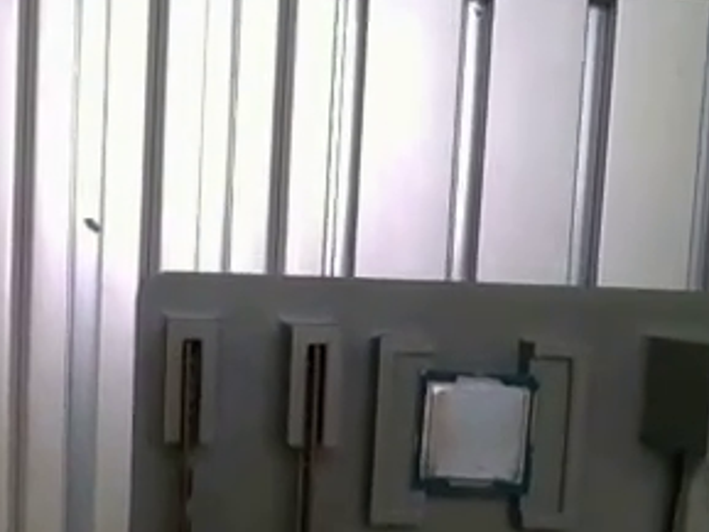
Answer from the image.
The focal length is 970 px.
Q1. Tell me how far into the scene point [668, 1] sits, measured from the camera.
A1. 33.3 cm.

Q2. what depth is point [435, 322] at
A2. 30.7 cm.

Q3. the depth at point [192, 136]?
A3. 30.4 cm.

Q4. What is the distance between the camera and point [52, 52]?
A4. 29.6 cm.

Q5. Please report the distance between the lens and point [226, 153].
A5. 30.6 cm.

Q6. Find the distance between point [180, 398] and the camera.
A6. 27.8 cm.

